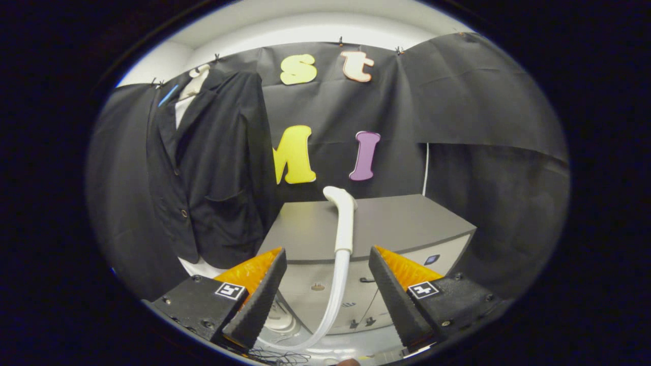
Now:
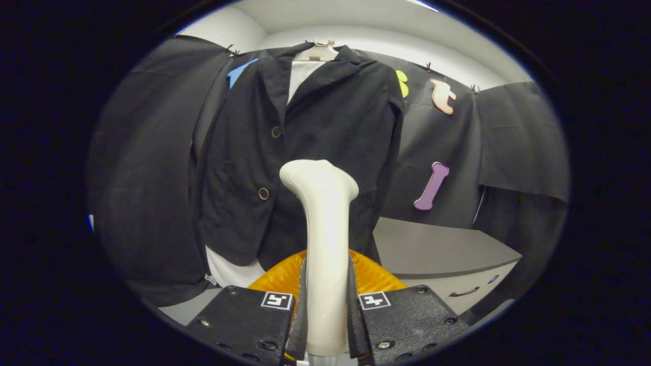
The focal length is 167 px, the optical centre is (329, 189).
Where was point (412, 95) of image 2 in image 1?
[322, 74]
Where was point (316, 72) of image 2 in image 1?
[185, 113]
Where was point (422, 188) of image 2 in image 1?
[353, 159]
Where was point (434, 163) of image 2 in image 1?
[358, 134]
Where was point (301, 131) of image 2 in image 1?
[188, 165]
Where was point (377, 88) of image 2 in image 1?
[231, 105]
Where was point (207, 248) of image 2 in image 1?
[179, 258]
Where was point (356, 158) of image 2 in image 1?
[222, 173]
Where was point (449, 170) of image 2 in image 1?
[380, 136]
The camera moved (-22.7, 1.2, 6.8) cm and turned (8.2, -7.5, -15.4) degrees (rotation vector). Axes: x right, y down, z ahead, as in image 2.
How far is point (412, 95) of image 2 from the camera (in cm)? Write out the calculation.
Match in image 1: (322, 74)
Lens distortion: too large to triangulate
Estimated depth ≈ 68.0 cm
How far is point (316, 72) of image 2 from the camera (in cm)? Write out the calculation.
Match in image 1: (185, 113)
Lens distortion: too large to triangulate
Estimated depth ≈ 25.9 cm
